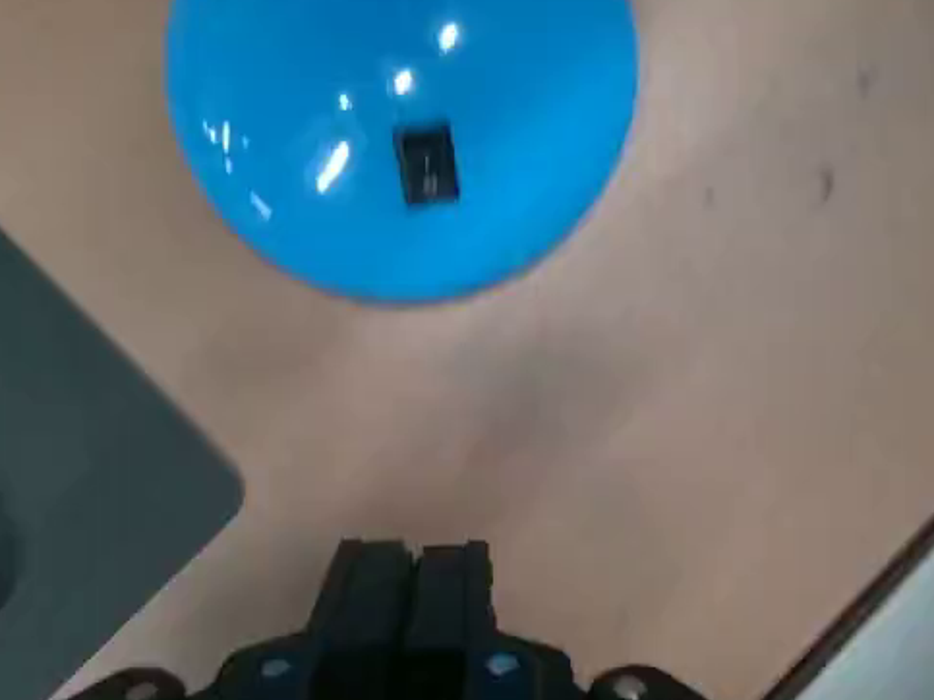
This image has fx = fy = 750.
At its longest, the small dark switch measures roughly 2.2 centimeters.
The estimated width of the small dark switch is 1.5 centimeters.
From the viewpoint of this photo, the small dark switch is 21.3 centimeters away.
